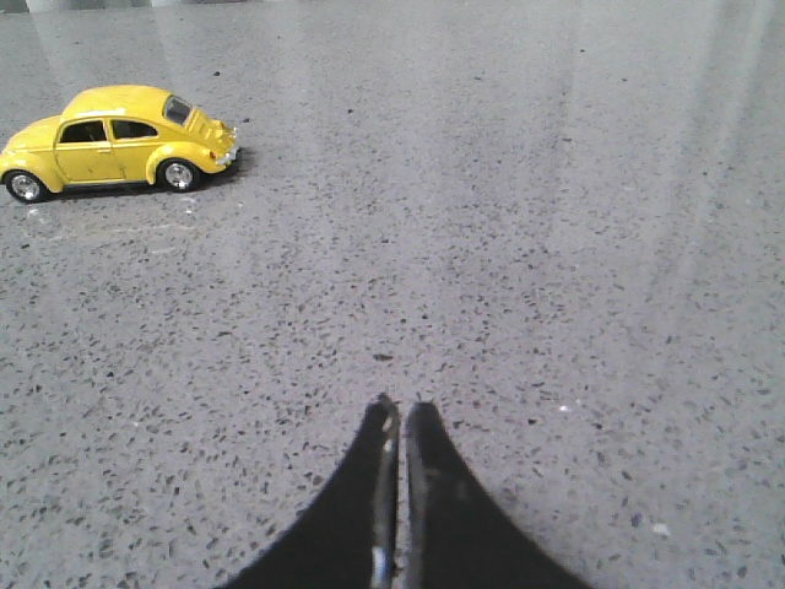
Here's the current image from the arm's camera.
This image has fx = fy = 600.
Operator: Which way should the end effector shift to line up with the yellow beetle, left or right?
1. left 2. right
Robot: 1
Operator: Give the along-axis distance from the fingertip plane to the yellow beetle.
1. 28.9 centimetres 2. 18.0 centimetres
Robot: 2
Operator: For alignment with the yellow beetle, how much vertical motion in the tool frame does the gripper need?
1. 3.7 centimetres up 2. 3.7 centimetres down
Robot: 1
